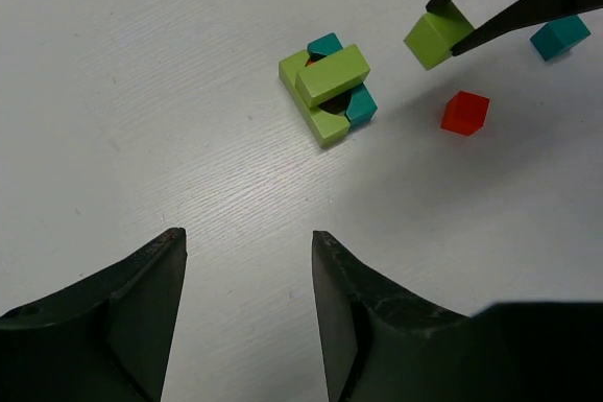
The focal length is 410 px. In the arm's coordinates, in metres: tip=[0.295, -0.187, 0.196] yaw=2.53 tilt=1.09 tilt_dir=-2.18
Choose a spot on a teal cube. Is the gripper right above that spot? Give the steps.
Teal cube: pixel (559, 34)
Where the gripper would land: (258, 261)
Error right in the picture ≈ 0.245 m
Error up in the picture ≈ 0.179 m
Picture right, in the arm's axes = (cos(yaw), sin(yaw)) = (cos(2.53), sin(2.53)) = (-0.819, 0.574)
Picture up, in the arm's axes = (-sin(yaw), cos(yaw)) = (-0.574, -0.819)
Move = error right · picture right + error up · picture up = 0.245 · (-0.819, 0.574) + 0.179 · (-0.574, -0.819) = (-0.303, -0.006) m
Goal = tip + move = (0.295, -0.187) + (-0.303, -0.006) = (-0.008, -0.193) m
Length of the move = √((-0.303)² + (-0.006)²) = 0.303 m
Lined up (within 0.02 m)? 0.303 ≥ 0.02, so no
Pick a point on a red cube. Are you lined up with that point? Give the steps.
Red cube: pixel (464, 115)
Where the gripper would land: (258, 261)
Error right in the picture ≈ 0.163 m
Error up in the picture ≈ 0.112 m
Picture right, in the arm's axes = (cos(yaw), sin(yaw)) = (cos(2.53), sin(2.53)) = (-0.819, 0.574)
Picture up, in the arm's axes = (-sin(yaw), cos(yaw)) = (-0.574, -0.819)
Move = error right · picture right + error up · picture up = 0.163 · (-0.819, 0.574) + 0.112 · (-0.574, -0.819) = (-0.198, 0.002) m
Goal = tip + move = (0.295, -0.187) + (-0.198, 0.002) = (0.097, -0.185) m
Length of the move = √((-0.198)² + 0.002²) = 0.198 m
Lined up (within 0.02 m)? 0.198 ≥ 0.02, so no
